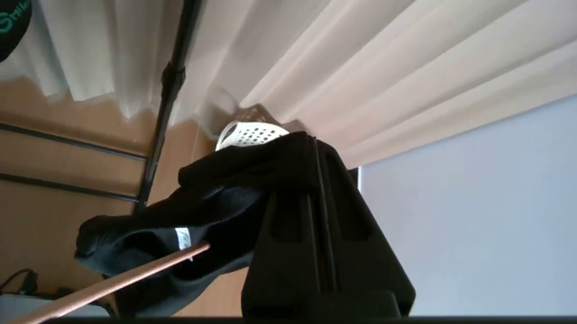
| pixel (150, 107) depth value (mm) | 1146 |
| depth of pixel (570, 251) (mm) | 702 |
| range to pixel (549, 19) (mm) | 604 |
